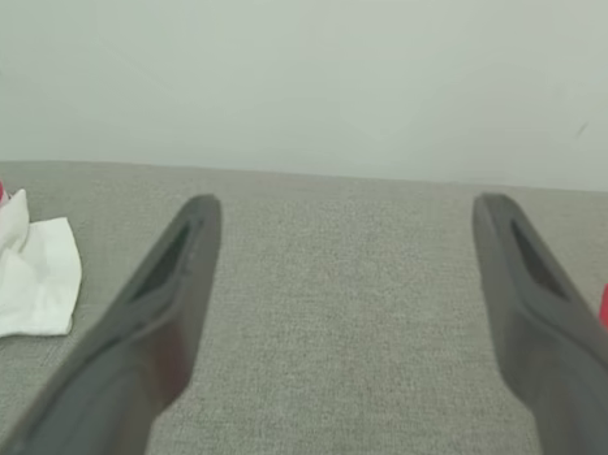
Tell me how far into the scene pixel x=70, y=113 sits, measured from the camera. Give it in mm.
651 mm.
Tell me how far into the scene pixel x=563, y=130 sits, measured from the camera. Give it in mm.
633 mm.
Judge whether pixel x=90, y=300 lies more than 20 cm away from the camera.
Yes.
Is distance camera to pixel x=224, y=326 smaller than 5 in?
No.
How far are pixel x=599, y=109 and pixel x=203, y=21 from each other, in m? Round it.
0.41 m.
